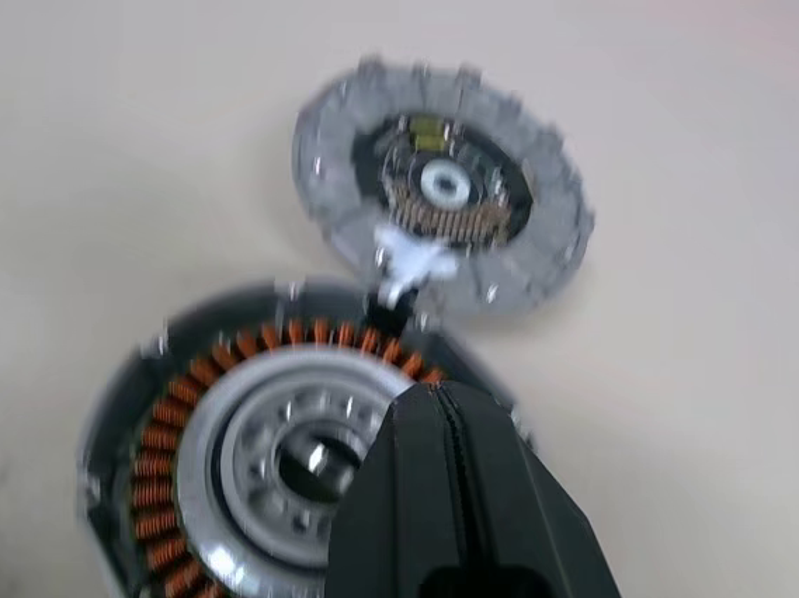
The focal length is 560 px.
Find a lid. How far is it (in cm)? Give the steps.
Pixel: (437, 185)
Endpoints: (342, 74), (542, 299)
Span in the image = sqrt((542 - 342)**2 + (299 - 74)**2) = 301 px
Real span ~ 9.3 cm
Depth = focal length * real span / span in the image = 560 * 9.3 / 301 = 17.3 cm
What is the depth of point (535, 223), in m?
0.169
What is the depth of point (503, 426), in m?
0.076
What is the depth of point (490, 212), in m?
0.169
